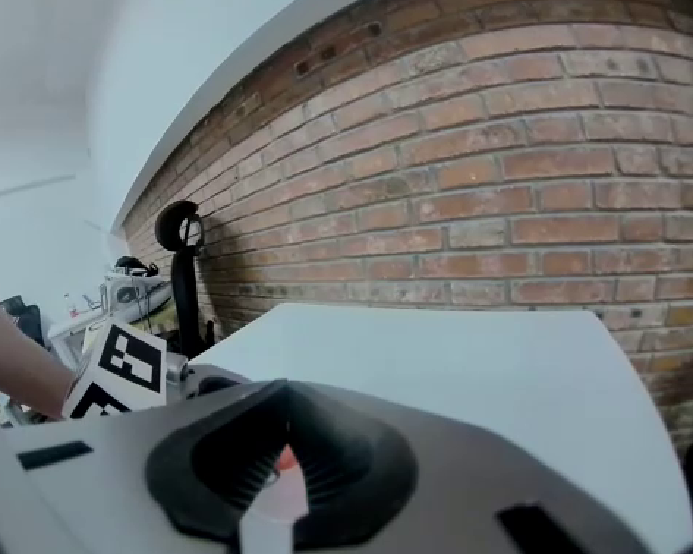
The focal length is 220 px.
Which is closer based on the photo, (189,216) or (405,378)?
(405,378)

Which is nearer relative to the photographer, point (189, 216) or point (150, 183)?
point (189, 216)

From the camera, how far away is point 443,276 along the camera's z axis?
0.46m

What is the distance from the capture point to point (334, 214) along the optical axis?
51.9 cm

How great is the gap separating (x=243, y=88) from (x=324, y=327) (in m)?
0.71

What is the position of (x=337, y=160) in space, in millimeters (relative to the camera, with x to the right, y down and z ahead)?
(-13, -262, 469)

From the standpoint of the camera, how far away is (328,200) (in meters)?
0.51

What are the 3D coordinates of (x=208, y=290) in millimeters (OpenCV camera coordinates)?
(-633, 67, 900)

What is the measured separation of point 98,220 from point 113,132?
1.08 meters

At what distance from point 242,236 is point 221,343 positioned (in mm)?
367

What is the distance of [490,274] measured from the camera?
0.41 meters

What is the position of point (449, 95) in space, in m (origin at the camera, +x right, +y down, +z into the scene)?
(0.202, -0.325, 0.335)

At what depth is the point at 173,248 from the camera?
53.9 cm

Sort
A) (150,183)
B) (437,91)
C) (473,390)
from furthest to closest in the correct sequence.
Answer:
(150,183), (437,91), (473,390)

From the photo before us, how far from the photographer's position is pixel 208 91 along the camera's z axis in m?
0.41

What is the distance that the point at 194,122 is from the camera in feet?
1.73

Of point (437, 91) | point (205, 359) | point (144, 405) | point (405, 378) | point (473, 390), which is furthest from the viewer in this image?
point (205, 359)

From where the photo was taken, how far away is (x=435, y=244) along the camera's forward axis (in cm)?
44.4

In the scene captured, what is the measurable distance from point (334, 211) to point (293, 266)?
0.21 m

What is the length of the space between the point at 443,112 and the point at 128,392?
56.6 cm

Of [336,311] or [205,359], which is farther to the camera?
[336,311]

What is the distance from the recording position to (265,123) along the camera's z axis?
19.74 inches

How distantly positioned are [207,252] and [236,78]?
660 millimetres
